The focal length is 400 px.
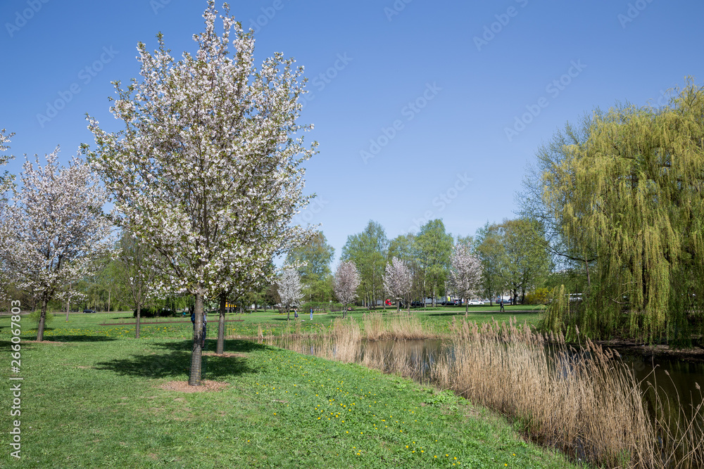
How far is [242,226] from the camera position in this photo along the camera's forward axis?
9.42m

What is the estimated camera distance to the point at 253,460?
543cm

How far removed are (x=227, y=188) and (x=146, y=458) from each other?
18.8ft

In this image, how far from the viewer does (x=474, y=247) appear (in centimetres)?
5275

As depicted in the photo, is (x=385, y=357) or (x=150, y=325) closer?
(x=385, y=357)

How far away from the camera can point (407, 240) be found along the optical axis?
5791 centimetres

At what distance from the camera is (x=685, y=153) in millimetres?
14344

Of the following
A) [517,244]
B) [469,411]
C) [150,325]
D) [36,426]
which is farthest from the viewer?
[517,244]

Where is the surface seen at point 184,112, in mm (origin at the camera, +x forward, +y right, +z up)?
(9242, -3843, 2788)

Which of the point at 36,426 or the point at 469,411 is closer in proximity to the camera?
the point at 36,426

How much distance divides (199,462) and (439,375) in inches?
324

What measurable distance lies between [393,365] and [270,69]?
10.4m

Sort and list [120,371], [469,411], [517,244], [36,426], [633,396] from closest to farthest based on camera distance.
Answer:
[36,426] → [633,396] → [469,411] → [120,371] → [517,244]

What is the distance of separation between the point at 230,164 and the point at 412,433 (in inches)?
265

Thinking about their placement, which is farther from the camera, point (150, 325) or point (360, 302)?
point (360, 302)

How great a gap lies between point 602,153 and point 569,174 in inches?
62.7

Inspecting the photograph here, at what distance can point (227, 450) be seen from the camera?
565cm

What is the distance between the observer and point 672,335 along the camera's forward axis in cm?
1423

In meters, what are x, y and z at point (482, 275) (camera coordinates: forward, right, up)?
(44.50, 14.39, -4.50)

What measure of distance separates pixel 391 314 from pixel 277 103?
28873 mm

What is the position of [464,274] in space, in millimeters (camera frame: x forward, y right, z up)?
(41188, 11526, -4093)

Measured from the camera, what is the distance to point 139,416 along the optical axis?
6.66 m

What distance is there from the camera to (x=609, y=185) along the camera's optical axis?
1583 cm
